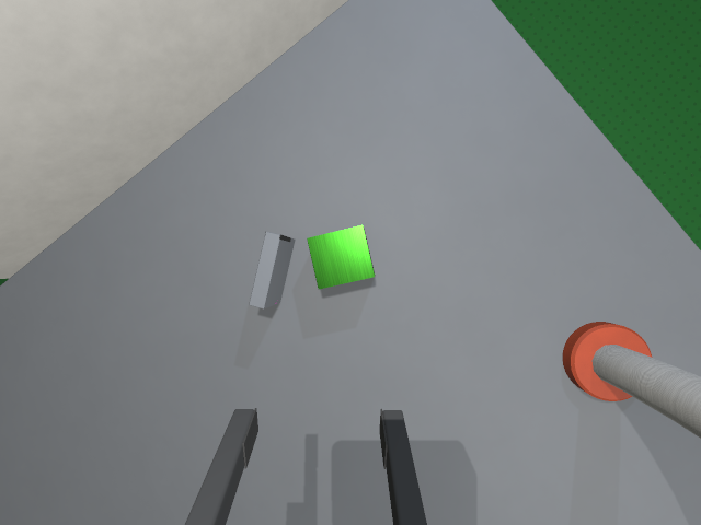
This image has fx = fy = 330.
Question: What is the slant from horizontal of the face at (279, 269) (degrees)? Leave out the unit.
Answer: 90

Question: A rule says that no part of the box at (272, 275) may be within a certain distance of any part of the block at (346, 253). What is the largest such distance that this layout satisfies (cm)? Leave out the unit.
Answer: 2.7

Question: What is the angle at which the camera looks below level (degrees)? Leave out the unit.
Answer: 85

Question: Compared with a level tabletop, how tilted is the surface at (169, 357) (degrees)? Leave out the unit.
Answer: 0

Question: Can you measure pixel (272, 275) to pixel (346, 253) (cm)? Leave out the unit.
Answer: 8.8

